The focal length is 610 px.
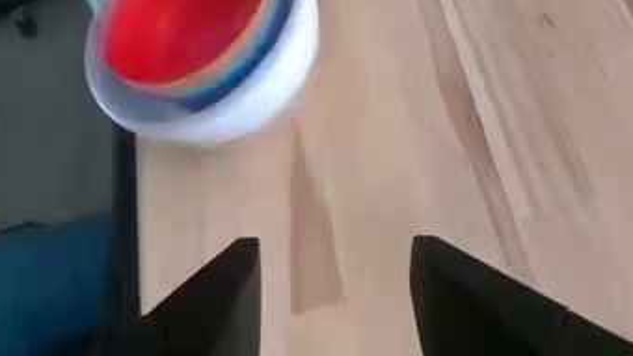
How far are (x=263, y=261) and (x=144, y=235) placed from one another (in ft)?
0.321

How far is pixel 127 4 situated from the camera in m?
0.403

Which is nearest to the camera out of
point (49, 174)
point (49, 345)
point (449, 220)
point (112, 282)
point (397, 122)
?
point (449, 220)

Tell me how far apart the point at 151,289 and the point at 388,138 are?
7.06 inches

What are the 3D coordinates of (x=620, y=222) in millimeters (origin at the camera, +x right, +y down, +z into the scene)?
(141, 21, 287)

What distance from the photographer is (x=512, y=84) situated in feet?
1.098

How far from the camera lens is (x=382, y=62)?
0.377 meters

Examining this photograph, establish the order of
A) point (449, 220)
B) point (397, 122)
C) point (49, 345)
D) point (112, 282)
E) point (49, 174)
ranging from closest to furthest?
1. point (449, 220)
2. point (397, 122)
3. point (112, 282)
4. point (49, 345)
5. point (49, 174)

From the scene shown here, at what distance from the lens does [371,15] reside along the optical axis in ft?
1.292

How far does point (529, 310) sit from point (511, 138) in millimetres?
261

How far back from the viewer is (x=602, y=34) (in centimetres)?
32.4

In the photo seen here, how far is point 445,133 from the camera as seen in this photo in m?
0.341

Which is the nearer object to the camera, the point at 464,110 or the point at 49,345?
the point at 464,110

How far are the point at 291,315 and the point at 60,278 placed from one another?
478 mm

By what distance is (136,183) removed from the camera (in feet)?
1.409

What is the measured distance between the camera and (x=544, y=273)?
0.294 m

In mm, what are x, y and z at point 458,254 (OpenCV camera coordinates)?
(22, 12, 96)

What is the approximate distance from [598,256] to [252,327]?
241 millimetres

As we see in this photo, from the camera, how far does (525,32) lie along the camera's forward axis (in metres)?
0.343

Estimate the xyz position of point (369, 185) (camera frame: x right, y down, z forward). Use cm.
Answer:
(3.0, 0.4, 35.0)

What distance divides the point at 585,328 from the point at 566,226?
0.242m

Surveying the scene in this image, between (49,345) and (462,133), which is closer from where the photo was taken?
(462,133)

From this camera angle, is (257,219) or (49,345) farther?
(49,345)
